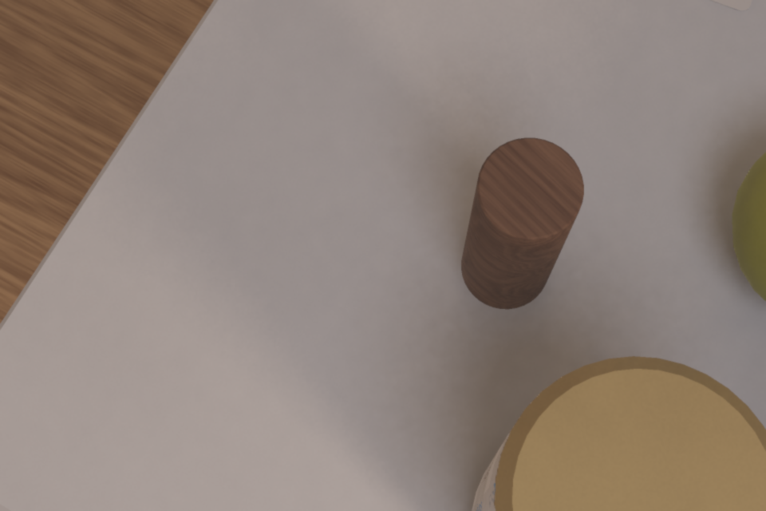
How far does the camera sit from the surface at x=495, y=279 in meters?
Estimated at 0.432 metres.
How far is the surface at x=542, y=398 to the cylinder at x=519, y=221 in meters?
It's about 0.057 metres.
Which is closest to the camera between the surface at x=594, y=354 and the cylinder at x=519, y=221?
The cylinder at x=519, y=221 is closer.
depth of the surface at x=366, y=288
[meters]
Looks like 0.468 metres.
